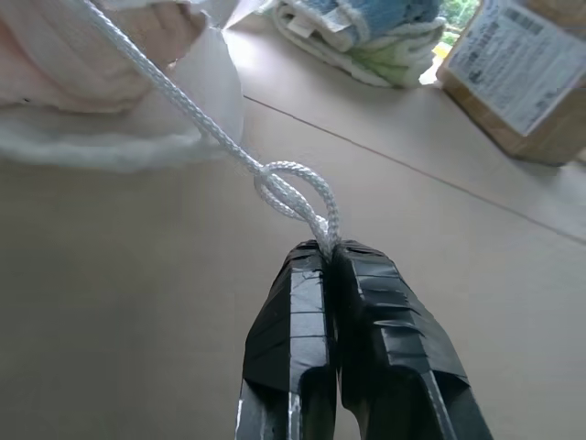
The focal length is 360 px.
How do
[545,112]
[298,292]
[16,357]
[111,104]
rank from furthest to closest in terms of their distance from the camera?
[545,112] → [111,104] → [16,357] → [298,292]

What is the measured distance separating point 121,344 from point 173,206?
2.28 inches

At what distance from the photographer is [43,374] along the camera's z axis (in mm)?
93

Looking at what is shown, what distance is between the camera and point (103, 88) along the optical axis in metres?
0.13

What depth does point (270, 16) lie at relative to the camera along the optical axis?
312mm

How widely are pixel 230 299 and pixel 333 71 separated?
23.9cm

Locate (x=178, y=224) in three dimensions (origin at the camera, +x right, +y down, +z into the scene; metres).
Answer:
(-0.043, 0.001, 0.140)

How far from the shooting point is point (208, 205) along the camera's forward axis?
0.15 m

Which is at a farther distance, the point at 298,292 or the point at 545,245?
the point at 545,245

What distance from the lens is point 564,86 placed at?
0.867 feet

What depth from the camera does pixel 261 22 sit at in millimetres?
320

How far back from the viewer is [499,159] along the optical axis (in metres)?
0.30

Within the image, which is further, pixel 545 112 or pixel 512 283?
pixel 545 112

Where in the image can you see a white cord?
(182, 100)

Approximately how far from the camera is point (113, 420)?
0.09 meters

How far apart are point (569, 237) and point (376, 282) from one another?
0.814 feet

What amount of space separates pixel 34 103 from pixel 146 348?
101mm

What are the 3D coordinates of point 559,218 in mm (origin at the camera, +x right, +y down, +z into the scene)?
(197, -2, 260)
